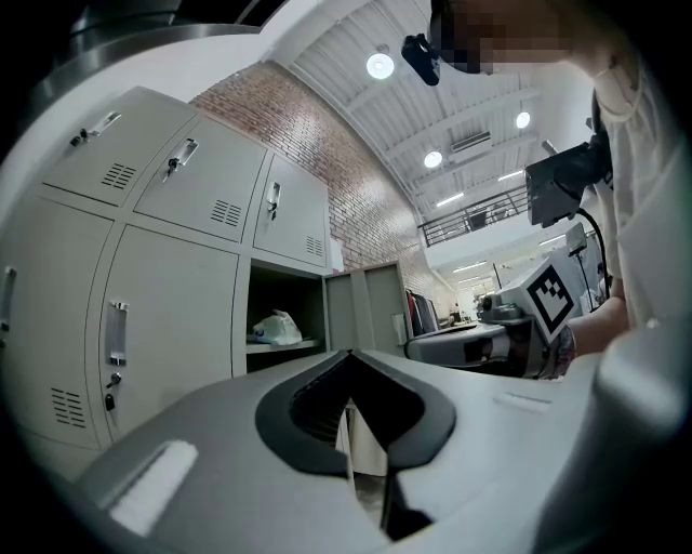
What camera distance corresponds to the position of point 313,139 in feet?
5.044

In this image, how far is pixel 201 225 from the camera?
0.284 meters

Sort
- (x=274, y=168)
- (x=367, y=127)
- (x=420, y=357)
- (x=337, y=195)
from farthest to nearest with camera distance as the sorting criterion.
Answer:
(x=367, y=127)
(x=337, y=195)
(x=274, y=168)
(x=420, y=357)

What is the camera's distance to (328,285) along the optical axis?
54.8 centimetres

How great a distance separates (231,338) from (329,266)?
1.260 feet

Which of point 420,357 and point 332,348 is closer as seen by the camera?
point 420,357

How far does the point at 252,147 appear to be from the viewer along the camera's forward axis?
0.430m

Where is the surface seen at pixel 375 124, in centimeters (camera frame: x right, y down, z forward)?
(64.8, -333.4, 284.1)

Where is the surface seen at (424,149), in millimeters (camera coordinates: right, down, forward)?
(1989, -3201, 3338)

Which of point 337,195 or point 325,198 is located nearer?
point 325,198

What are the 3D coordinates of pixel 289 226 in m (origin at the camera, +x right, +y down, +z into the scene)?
(-0.182, -0.153, 0.490)

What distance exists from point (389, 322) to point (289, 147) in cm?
160.8

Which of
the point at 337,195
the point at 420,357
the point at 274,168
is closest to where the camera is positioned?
the point at 420,357

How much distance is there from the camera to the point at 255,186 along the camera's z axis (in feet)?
1.376

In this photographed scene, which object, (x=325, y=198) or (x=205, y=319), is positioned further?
(x=325, y=198)

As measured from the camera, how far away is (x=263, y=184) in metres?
0.444

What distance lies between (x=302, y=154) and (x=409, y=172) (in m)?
3.802

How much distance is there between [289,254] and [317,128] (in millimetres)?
2240

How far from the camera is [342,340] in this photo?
0.477 metres

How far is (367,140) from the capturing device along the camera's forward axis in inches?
121.98

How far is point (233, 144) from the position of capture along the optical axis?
37.1cm

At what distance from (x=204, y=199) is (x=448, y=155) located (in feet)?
17.528

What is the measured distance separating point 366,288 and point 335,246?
0.916 m
